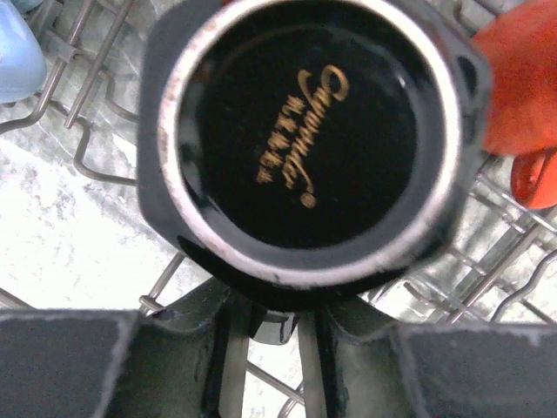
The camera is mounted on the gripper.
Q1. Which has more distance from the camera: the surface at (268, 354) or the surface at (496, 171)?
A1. the surface at (268, 354)

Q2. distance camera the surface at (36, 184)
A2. 18.5 centimetres

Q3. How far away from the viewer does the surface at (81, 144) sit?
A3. 17.9 centimetres

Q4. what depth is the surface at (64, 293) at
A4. 20.1 centimetres

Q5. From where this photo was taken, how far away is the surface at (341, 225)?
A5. 6.1 centimetres

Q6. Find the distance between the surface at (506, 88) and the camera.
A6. 12.3 centimetres

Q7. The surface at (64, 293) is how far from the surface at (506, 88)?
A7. 24.3 centimetres

